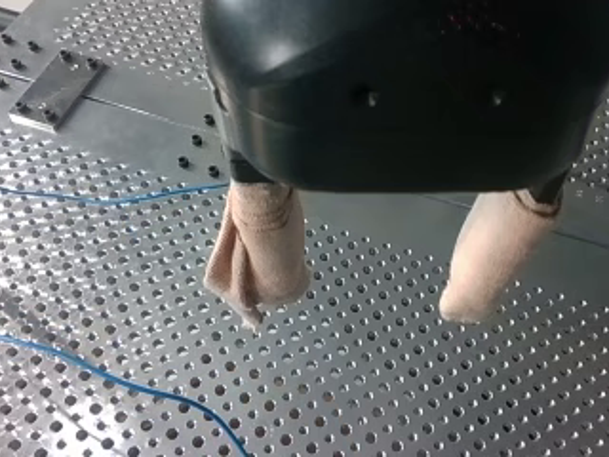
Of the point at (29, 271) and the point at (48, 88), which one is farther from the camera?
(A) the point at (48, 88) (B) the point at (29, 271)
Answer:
(A)
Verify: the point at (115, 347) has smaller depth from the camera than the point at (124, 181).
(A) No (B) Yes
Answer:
(B)
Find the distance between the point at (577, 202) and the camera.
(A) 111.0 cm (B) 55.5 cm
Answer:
(B)
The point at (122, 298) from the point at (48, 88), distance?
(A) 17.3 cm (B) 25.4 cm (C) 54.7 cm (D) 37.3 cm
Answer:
(B)
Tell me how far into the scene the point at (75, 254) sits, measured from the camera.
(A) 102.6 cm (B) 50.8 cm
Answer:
(B)
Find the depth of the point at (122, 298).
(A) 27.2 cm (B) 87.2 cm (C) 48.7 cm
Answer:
(C)
